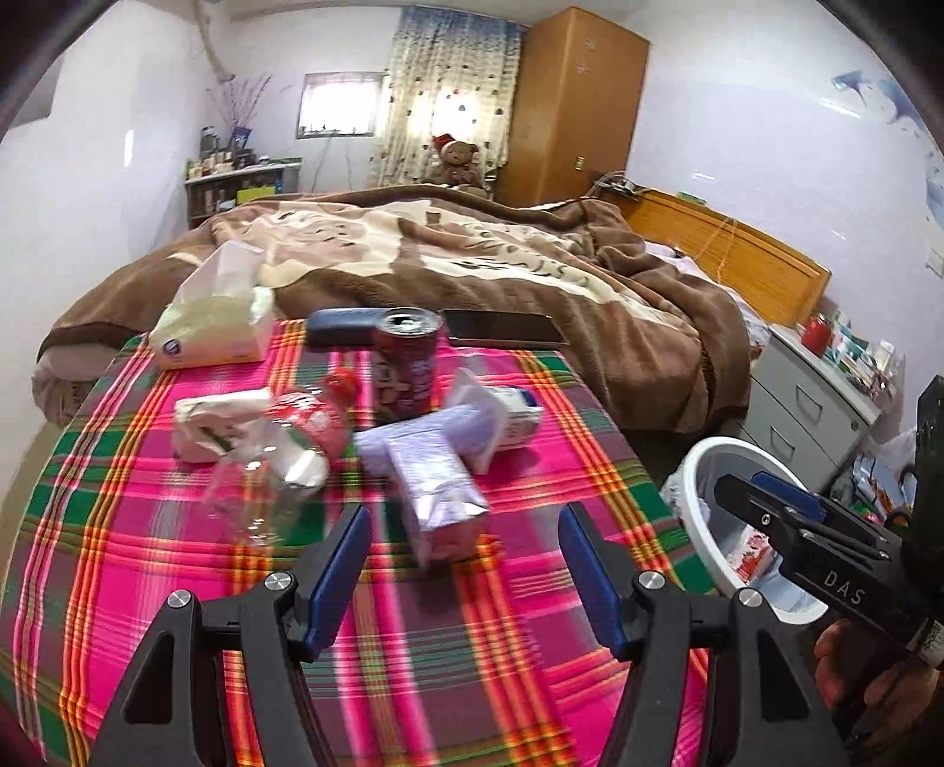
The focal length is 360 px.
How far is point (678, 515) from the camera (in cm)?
26.7
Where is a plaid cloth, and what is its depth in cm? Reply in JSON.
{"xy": [479, 661], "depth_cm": 16.2}
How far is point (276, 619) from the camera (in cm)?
6.0
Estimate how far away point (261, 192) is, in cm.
162.0
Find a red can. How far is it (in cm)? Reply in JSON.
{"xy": [405, 334], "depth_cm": 24.8}
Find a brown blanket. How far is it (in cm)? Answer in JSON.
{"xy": [656, 339], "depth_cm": 73.3}
